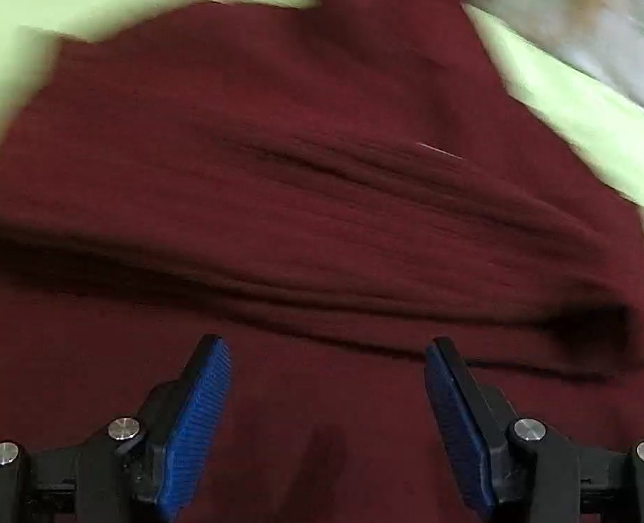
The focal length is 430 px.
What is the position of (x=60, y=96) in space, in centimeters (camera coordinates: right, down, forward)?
(-11.2, -6.8, 15.2)

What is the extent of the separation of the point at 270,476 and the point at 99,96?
163 mm

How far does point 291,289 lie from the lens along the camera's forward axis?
0.503 feet

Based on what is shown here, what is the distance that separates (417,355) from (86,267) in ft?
0.42

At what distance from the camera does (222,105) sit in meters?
0.18

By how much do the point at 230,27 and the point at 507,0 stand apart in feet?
1.17

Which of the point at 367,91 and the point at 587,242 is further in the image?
the point at 367,91

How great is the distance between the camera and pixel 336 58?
0.24 metres

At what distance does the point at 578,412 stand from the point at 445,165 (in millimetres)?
146

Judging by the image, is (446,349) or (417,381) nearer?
(446,349)

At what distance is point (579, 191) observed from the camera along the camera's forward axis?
295 mm

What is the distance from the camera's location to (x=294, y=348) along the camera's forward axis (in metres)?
0.15

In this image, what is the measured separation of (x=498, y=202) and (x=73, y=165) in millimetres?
180

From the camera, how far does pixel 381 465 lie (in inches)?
5.53

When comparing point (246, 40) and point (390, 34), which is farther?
point (390, 34)

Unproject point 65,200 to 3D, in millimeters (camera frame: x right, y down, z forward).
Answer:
(-86, -19, 128)

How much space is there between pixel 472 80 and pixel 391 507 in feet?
0.96

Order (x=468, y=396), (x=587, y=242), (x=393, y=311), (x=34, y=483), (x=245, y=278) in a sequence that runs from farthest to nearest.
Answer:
(x=587, y=242) → (x=393, y=311) → (x=245, y=278) → (x=468, y=396) → (x=34, y=483)

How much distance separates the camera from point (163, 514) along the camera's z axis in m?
0.06

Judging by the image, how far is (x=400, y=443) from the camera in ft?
0.48

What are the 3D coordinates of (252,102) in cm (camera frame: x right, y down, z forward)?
(-3.3, -7.4, 19.2)

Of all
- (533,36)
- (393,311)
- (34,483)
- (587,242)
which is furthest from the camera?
(533,36)

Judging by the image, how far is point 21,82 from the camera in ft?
0.51
